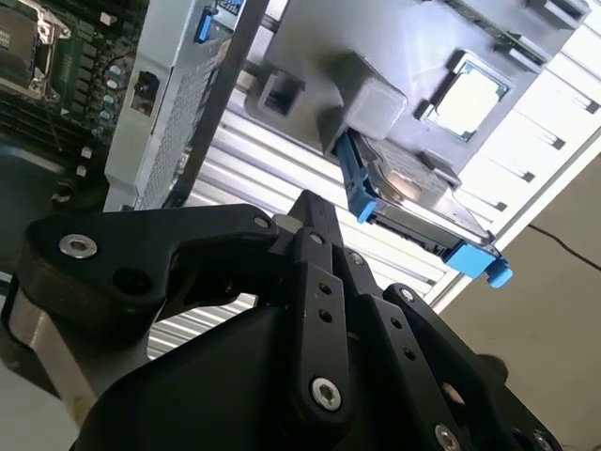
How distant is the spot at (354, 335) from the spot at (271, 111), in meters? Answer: Somewhere around 0.24 meters.
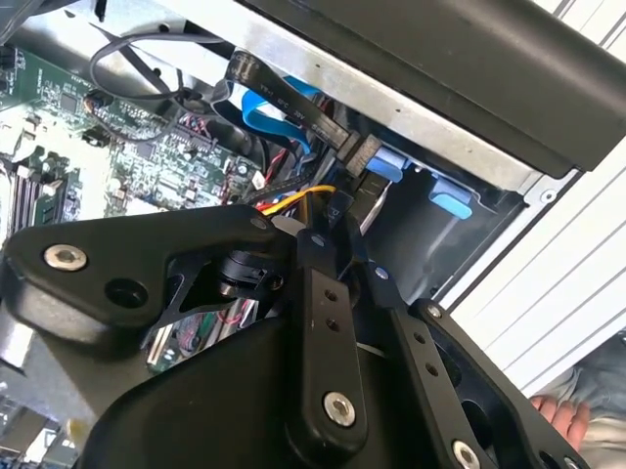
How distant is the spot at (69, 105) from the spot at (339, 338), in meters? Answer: Somewhere around 0.29 meters.
